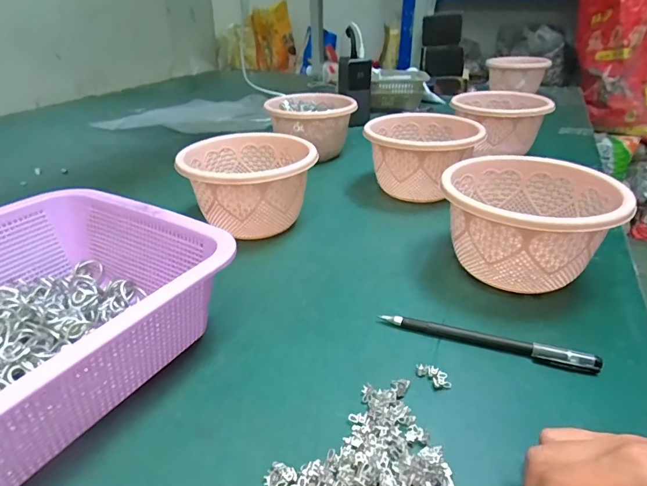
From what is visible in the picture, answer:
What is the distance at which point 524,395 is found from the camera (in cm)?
27.4

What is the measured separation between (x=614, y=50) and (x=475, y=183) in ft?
7.522

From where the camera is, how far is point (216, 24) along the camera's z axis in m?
2.195

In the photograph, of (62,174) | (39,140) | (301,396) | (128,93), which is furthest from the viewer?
(128,93)

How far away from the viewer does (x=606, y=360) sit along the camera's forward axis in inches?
11.80

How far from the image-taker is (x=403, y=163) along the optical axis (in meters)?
0.489

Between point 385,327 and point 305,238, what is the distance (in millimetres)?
165

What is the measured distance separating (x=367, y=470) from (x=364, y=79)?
2.370 feet

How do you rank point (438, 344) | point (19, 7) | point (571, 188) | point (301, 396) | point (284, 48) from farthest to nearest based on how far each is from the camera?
1. point (284, 48)
2. point (19, 7)
3. point (571, 188)
4. point (438, 344)
5. point (301, 396)

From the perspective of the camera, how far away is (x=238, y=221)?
428mm

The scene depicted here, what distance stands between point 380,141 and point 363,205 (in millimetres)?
82

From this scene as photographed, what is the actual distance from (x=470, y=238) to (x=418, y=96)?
0.687m

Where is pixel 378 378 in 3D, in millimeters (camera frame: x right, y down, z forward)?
(38, 94, 289)

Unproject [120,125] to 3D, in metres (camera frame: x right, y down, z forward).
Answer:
(-0.421, -0.244, 0.861)

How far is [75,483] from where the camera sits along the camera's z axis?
0.741 ft

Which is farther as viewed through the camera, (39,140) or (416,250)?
(39,140)

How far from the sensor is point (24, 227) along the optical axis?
35.2cm

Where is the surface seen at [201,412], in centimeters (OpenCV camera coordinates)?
(-7.8, 10.9, 26.6)

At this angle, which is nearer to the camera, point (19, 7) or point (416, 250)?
point (416, 250)

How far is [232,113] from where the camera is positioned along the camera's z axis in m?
0.918

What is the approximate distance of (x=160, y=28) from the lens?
1806mm

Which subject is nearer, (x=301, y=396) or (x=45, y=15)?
(x=301, y=396)

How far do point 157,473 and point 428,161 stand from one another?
0.397 meters
